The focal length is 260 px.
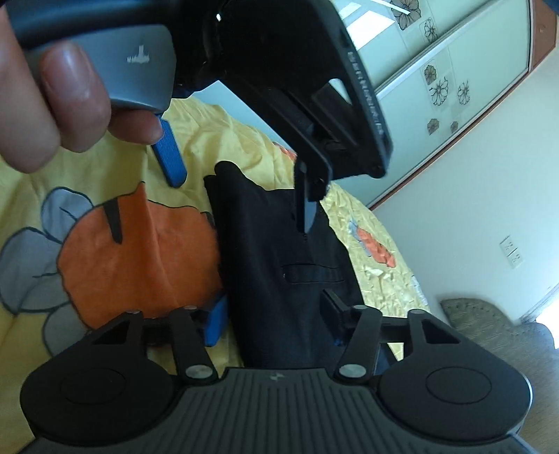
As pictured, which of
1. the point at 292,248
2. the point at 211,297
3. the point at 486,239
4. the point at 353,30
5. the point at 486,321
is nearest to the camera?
the point at 211,297

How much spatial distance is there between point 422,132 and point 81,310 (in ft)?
4.748

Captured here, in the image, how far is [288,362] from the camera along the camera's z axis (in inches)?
5.55

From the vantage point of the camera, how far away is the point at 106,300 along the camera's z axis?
100 millimetres

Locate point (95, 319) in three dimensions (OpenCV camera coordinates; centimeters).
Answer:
(-8.0, 3.8, 9.2)

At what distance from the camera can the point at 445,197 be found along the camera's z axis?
131.7cm

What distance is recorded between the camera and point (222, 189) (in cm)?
19.8

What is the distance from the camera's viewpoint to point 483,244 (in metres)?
1.132

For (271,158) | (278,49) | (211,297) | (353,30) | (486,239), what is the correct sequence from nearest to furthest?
(278,49) → (211,297) → (271,158) → (353,30) → (486,239)

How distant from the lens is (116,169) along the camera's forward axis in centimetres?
14.5

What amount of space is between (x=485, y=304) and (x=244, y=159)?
146.9cm

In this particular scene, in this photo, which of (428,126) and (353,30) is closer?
(353,30)

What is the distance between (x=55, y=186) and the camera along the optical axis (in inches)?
4.12

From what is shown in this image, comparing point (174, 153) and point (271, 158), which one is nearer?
point (174, 153)

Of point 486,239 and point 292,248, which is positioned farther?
point 486,239

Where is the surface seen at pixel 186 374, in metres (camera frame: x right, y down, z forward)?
(-0.022, 0.034, 0.055)

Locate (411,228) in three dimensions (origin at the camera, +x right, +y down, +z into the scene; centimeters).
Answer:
(81.5, -3.2, 143.2)

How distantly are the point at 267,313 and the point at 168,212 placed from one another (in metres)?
0.090

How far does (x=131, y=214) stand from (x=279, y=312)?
106 mm

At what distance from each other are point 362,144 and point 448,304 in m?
1.489

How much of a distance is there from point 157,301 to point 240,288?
0.051m

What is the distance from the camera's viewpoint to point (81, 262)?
0.326 feet

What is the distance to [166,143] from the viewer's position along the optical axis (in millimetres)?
157
